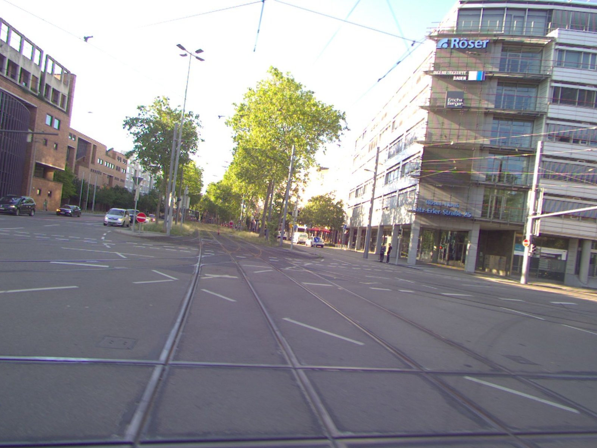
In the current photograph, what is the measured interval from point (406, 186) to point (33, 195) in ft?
156

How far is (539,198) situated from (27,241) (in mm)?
35257

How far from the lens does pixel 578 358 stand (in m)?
6.59

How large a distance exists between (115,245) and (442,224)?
29883 mm

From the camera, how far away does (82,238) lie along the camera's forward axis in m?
17.0

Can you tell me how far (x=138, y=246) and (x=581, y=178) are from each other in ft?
122

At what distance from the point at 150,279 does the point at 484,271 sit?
124 ft

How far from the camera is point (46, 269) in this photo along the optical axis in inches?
317

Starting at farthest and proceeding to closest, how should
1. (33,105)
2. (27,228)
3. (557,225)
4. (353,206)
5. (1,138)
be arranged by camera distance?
(353,206) > (33,105) > (1,138) > (557,225) > (27,228)

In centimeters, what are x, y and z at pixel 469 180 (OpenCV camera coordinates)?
(1562, -383, 3437)

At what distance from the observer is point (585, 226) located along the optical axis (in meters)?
33.7

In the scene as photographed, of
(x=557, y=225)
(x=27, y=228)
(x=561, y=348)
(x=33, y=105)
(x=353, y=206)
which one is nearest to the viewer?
(x=561, y=348)

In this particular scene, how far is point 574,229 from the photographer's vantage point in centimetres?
3369

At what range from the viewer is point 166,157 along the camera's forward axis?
36801 millimetres

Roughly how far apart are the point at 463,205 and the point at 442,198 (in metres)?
1.96

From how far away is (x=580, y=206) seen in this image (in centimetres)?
3378

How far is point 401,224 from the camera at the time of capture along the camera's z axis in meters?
41.5

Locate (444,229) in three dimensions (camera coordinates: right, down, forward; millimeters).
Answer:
(15763, 623, 40484)

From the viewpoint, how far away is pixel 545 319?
36.3 ft

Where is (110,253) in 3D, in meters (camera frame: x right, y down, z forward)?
(-6.54, 0.99, 12.54)

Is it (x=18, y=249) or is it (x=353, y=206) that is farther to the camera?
(x=353, y=206)

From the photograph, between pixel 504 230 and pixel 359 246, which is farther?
pixel 359 246

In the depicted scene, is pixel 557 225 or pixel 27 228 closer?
pixel 27 228
